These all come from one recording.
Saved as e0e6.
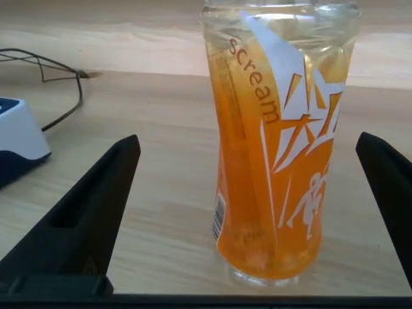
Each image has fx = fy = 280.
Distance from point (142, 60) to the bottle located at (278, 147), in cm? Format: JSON {"estimate_cm": 54.6}
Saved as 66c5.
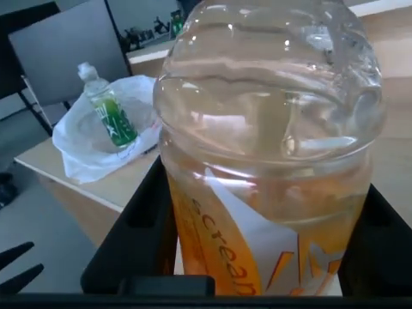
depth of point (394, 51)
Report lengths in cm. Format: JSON {"estimate_cm": 49.9}
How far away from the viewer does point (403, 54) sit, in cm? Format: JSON {"estimate_cm": 49.2}
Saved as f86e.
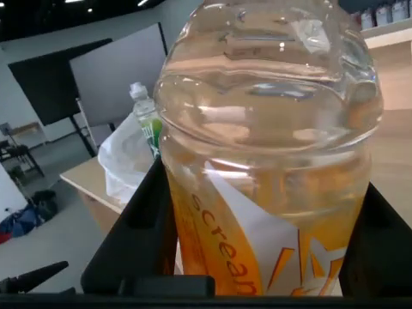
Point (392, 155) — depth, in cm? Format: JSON {"estimate_cm": 42.1}
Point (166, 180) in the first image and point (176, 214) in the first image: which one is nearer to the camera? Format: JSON {"estimate": "point (176, 214) in the first image"}
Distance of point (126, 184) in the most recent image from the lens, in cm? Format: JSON {"estimate_cm": 67.6}
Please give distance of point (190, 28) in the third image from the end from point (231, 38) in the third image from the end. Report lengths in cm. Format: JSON {"estimate_cm": 46.4}
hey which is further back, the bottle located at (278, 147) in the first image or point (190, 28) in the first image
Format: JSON {"estimate": "point (190, 28) in the first image"}
